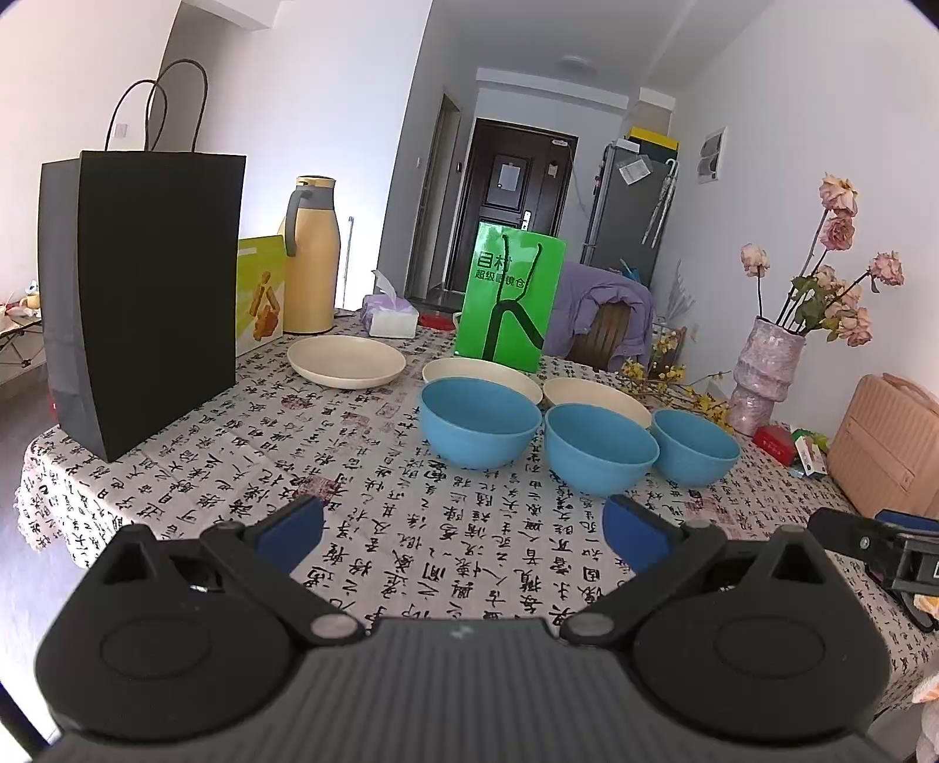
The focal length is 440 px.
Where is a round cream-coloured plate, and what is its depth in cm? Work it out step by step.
Pixel: (330, 361)
Edges: (287, 357), (404, 367)
Span in pixels = √((404 − 287)² + (367 − 357)²) = 117 px
Physical span ≈ 20.2 cm
Depth = focal length × physical span / span in pixels = 440 × 20.2 / 117 = 76.0 cm
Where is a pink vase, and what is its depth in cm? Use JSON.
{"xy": [764, 372], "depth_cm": 76.5}
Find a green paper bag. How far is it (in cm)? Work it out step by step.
Pixel: (516, 266)
Edges: (467, 287), (551, 307)
Span in pixels = √((551 − 467)² + (307 − 287)²) = 86 px
Physical span ≈ 17.5 cm
Depth = focal length × physical span / span in pixels = 440 × 17.5 / 86 = 89.5 cm
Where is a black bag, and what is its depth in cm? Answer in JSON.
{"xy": [138, 231], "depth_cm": 35.0}
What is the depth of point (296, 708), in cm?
4.0
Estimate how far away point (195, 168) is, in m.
0.40
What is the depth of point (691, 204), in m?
2.48
